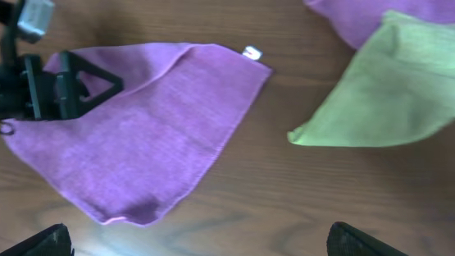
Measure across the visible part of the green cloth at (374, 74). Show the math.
Actual size ≈ 14.7 cm
Edge pixels: (374, 34), (374, 146)
Apparent size = 146 - 34 = 112 px
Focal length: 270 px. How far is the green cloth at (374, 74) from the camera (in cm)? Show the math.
Depth = focal length × actual size / apparent size = 270 × 14.7 / 112 = 35.4 cm
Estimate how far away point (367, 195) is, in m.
0.333
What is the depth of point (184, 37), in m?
0.403
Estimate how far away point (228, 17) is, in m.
0.404
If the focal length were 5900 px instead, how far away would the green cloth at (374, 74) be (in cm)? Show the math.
Depth = focal length × actual size / apparent size = 5900 × 14.7 / 112 = 774.4 cm
